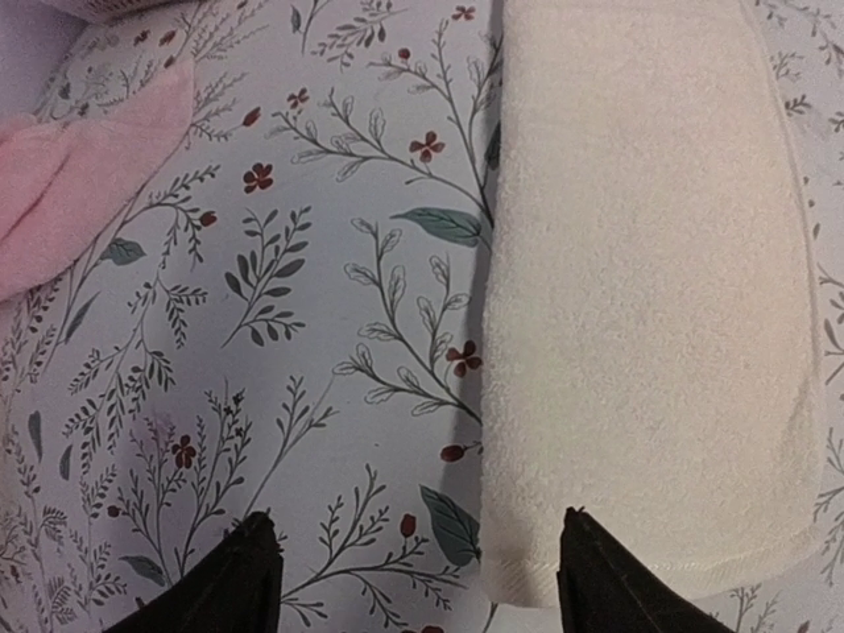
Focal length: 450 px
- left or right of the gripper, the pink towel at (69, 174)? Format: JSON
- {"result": "left"}
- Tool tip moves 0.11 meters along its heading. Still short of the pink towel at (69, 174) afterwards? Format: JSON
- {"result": true}
